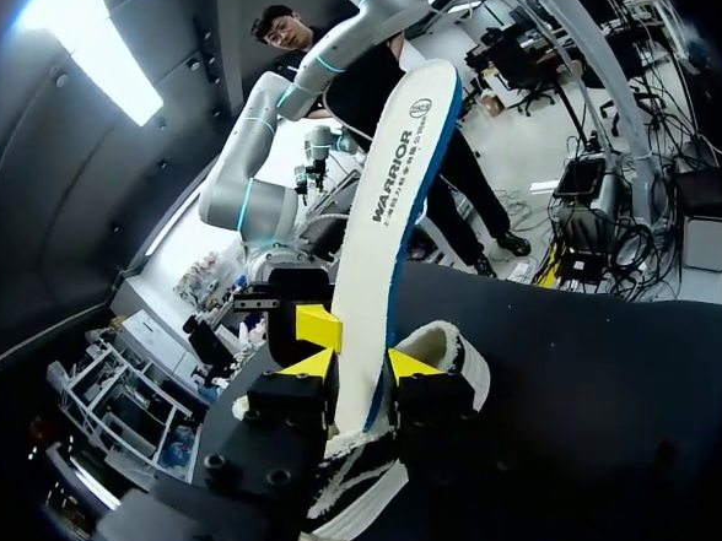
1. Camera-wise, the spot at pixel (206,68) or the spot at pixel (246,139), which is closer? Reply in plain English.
Looks like the spot at pixel (246,139).
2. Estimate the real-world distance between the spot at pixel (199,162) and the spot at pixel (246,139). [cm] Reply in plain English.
Best guess: 452 cm.
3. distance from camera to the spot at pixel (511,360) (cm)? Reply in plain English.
It's roughly 16 cm from the lens.
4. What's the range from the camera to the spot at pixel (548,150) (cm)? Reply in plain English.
159 cm, roughly.
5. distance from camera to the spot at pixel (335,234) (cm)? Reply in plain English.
Approximately 129 cm.
